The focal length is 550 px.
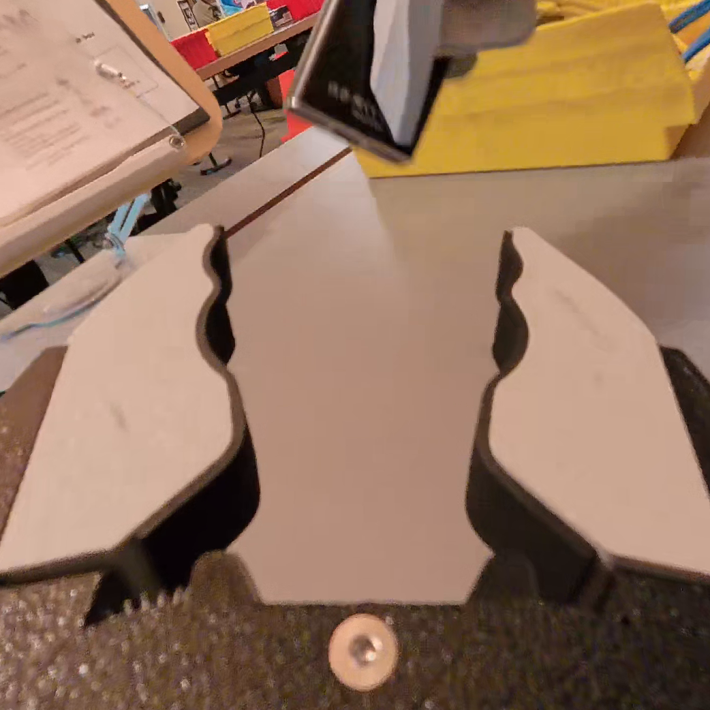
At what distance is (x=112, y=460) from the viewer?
74mm

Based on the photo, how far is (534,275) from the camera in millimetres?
103

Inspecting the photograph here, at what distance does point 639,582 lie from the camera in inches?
2.44

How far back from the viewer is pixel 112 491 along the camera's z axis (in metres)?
0.071

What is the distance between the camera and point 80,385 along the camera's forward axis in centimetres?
8.3

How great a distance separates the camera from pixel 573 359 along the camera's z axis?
0.086 meters

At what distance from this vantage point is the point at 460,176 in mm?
437

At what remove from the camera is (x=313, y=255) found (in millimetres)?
421

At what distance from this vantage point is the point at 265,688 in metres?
0.052
